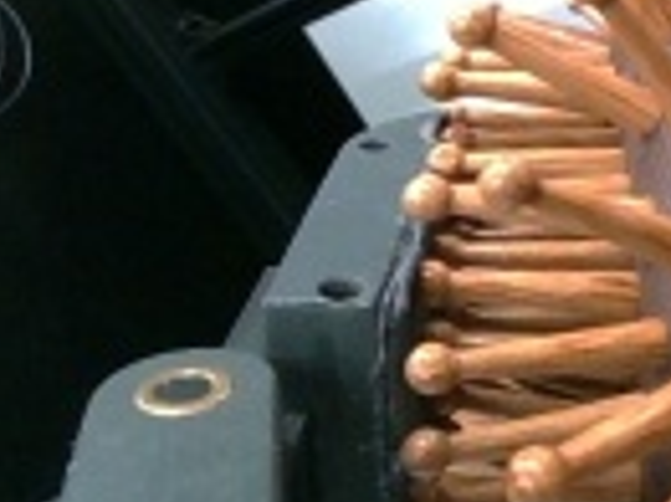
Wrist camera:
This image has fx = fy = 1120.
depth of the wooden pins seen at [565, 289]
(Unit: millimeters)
92 mm
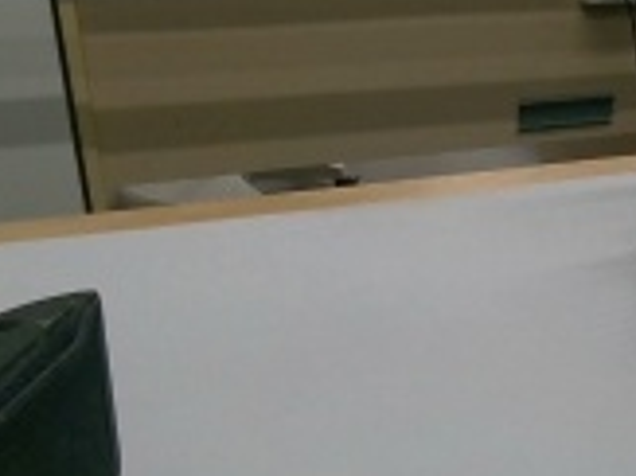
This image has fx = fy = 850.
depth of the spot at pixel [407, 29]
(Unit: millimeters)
1506 mm
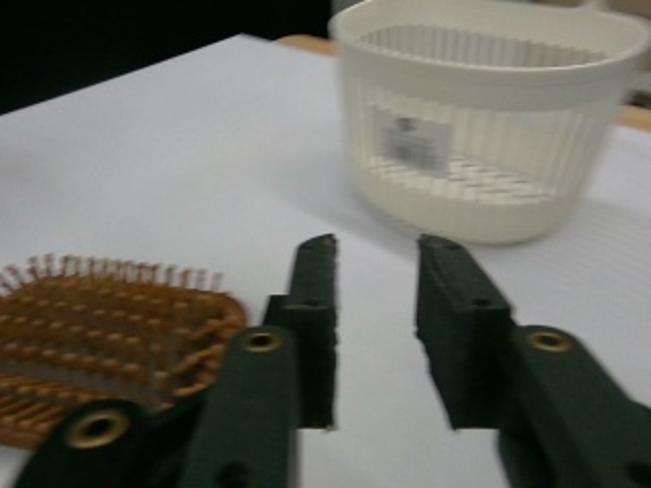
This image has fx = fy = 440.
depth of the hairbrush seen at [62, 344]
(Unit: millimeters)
188 mm
